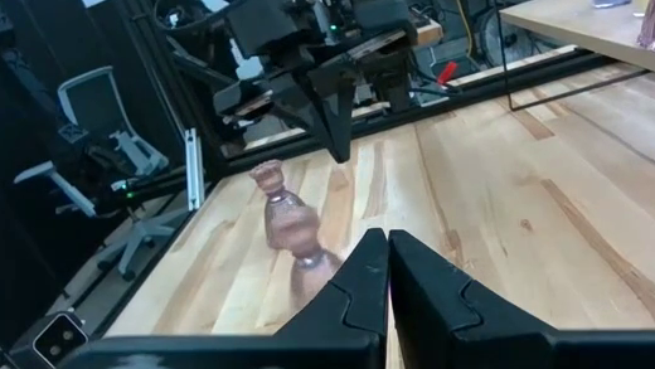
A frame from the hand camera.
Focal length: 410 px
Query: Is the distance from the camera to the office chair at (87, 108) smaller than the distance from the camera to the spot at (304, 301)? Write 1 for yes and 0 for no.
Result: 0
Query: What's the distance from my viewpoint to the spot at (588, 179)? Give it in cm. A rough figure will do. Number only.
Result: 39
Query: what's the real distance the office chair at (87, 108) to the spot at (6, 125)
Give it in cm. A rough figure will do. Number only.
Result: 45
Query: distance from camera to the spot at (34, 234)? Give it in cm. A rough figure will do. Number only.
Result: 228
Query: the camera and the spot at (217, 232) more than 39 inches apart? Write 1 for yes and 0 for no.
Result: 0
